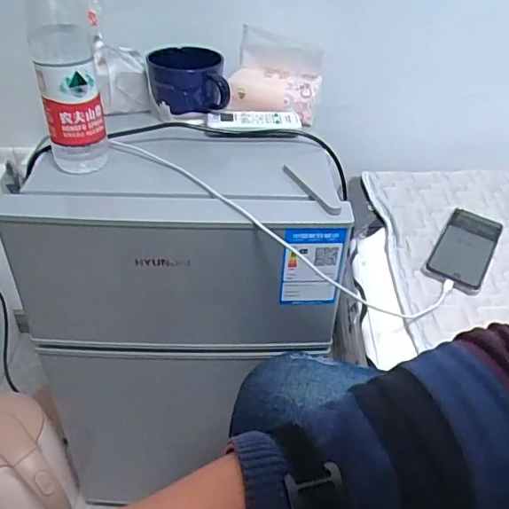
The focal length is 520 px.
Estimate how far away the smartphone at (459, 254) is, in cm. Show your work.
Opposite edges: (476, 214), (451, 280)
Physical span across the line of sight ≈ 10.2 cm
Span in pixels = √((476 - 451)² + (280 - 214)²) = 71 px
Distance = focal length × physical span / span in pixels = 520 × 10.2 / 71 = 74.7 cm
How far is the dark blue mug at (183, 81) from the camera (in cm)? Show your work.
Opposite edges: (148, 82), (227, 82)
Physical span across the line of sight ≈ 10.9 cm
Span in pixels = 227 - 148 = 79 px
Distance = focal length × physical span / span in pixels = 520 × 10.9 / 79 = 71.7 cm
